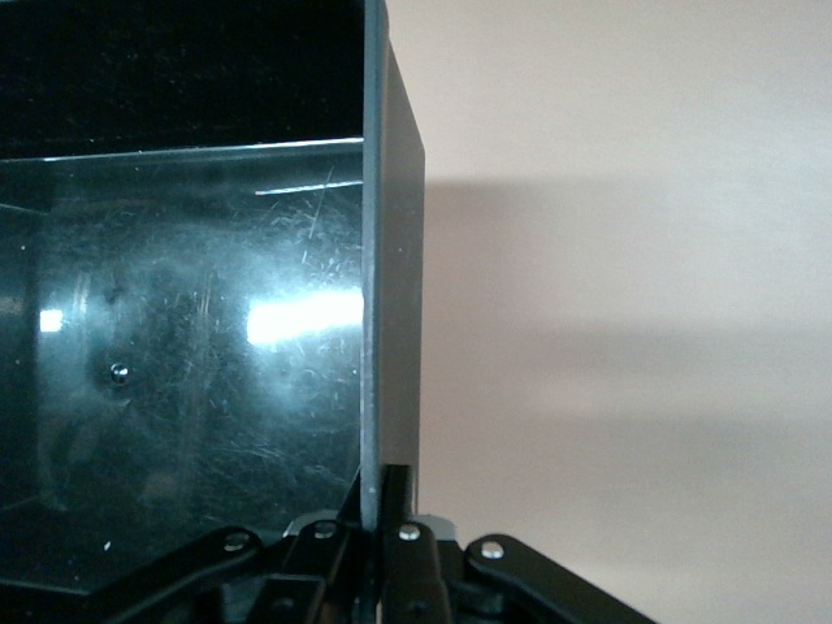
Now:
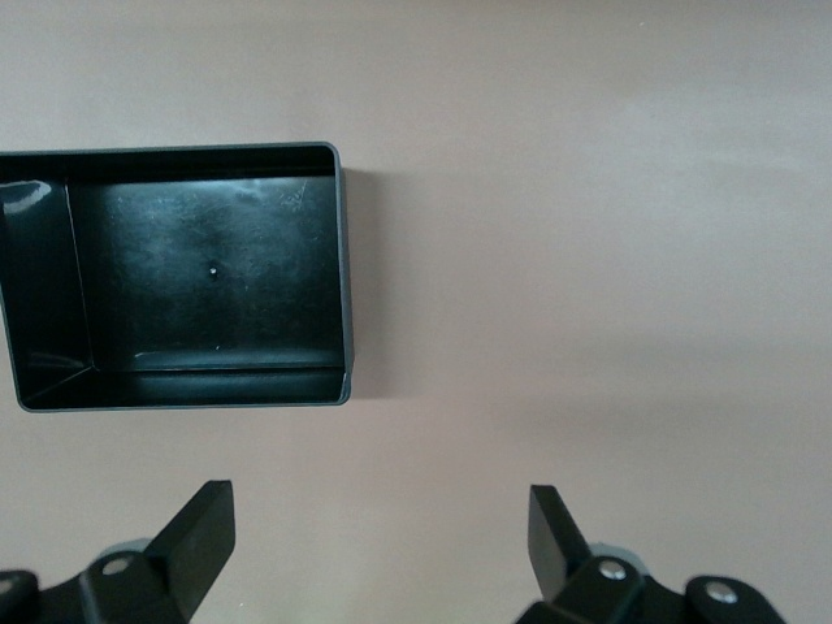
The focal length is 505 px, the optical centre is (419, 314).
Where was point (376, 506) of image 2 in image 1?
out of view
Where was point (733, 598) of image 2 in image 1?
on the gripper
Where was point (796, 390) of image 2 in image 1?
out of view
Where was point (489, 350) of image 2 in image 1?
[794, 523]
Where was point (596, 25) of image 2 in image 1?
out of view
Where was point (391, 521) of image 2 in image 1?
out of view
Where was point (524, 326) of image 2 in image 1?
out of view
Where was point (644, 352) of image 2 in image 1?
out of view
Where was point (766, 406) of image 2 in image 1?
out of view
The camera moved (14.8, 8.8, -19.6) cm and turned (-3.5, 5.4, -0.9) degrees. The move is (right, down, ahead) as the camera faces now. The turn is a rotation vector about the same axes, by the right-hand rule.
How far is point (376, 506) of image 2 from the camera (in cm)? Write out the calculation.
In image 1: out of view, so can't triangulate
Estimated depth: about 61.5 cm
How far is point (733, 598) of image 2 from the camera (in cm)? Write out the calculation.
In image 1: it moves with the camera, so can't triangulate
Estimated depth: about 9.3 cm
